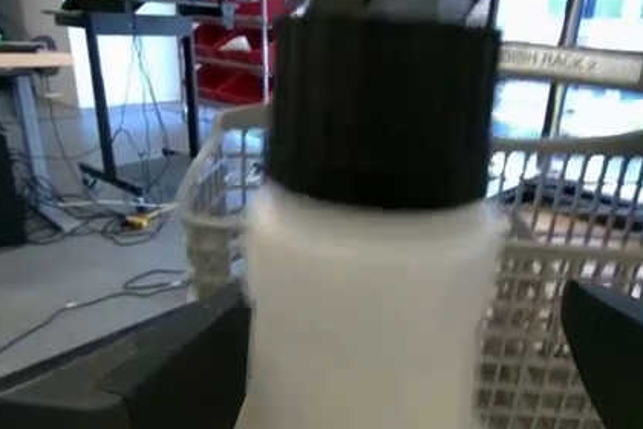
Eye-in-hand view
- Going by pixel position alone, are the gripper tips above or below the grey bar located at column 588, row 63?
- The gripper tips appear below the grey bar located at column 588, row 63 in the image.
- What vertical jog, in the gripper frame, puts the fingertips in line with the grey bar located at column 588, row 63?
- The gripper's vertical error to the grey bar located at column 588, row 63, expressed in its own frame, is 4.5 cm up.
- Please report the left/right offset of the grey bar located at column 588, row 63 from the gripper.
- The TCP must translate sideways to align with the grey bar located at column 588, row 63, by 10.5 cm right.
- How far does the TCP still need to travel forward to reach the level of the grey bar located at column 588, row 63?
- The remaining forward travel before the fingers are even with the grey bar located at column 588, row 63 is 16.8 cm.
